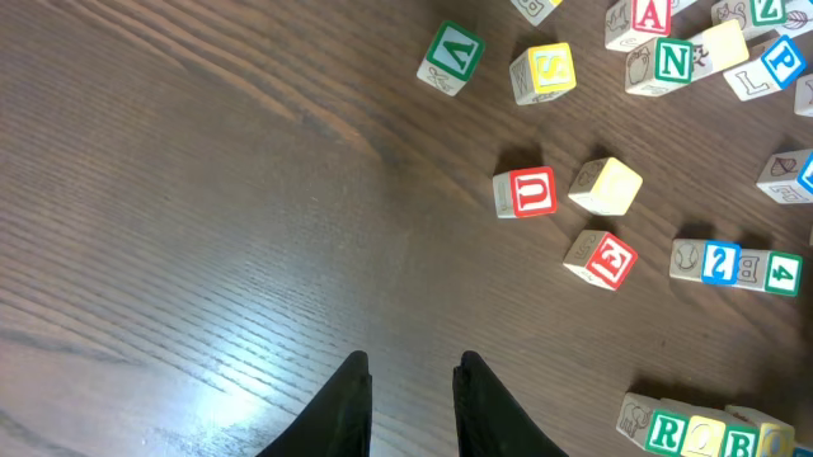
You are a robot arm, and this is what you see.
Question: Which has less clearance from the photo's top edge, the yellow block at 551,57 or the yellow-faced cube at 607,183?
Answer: The yellow block.

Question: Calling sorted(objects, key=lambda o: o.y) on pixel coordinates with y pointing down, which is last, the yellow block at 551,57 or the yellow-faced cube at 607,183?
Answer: The yellow-faced cube.

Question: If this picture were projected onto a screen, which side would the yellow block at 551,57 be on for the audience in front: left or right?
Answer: Right.

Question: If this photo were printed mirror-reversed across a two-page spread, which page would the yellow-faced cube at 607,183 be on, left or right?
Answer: Left.

